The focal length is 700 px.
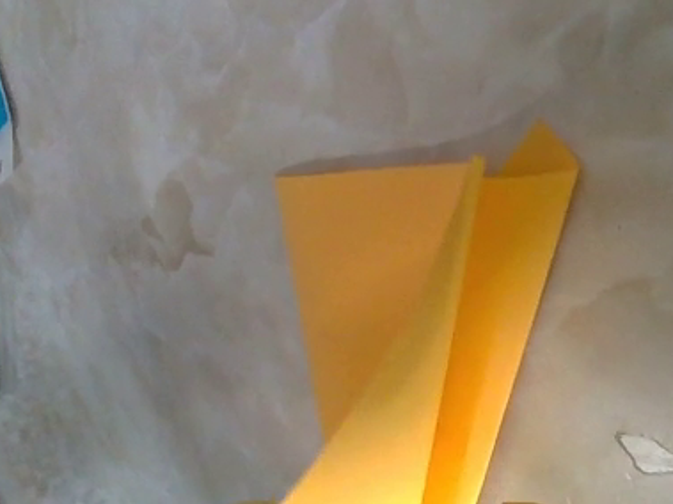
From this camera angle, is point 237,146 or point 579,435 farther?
point 237,146

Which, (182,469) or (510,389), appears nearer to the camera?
(510,389)

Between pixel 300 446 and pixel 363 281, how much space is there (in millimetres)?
68

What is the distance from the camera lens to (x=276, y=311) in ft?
0.628

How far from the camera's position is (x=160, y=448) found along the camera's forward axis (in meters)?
0.288

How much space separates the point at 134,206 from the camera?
24.5cm

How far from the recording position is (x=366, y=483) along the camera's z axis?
5.88 inches

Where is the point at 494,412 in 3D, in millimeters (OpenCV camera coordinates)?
(31, 32, 135)

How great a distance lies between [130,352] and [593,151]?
0.734ft

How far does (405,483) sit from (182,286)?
0.114 metres

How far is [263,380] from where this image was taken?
20.7 cm

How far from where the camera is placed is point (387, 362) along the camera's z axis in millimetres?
148

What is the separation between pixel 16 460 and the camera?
0.536 metres

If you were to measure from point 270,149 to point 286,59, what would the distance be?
23mm

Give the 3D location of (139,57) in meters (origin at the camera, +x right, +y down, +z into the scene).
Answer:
(-0.058, -0.058, 0.214)

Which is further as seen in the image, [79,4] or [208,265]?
[79,4]

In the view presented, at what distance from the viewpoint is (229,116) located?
183 millimetres
